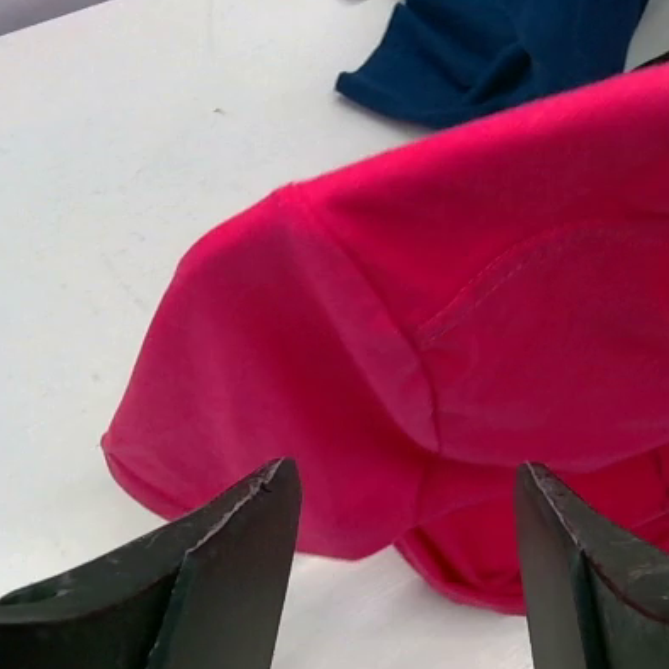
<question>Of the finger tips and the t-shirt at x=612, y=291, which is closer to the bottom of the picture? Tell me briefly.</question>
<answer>The finger tips are closer to the bottom edge than the t-shirt at x=612, y=291.</answer>
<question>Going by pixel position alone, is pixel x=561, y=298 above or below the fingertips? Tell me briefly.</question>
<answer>In the photo, pixel x=561, y=298 is above the fingertips.</answer>
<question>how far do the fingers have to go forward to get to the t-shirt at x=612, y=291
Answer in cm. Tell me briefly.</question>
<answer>Around 5.6 cm forward.</answer>
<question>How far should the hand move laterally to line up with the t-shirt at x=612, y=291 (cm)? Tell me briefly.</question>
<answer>Best guess: 5.5 cm to the right.</answer>
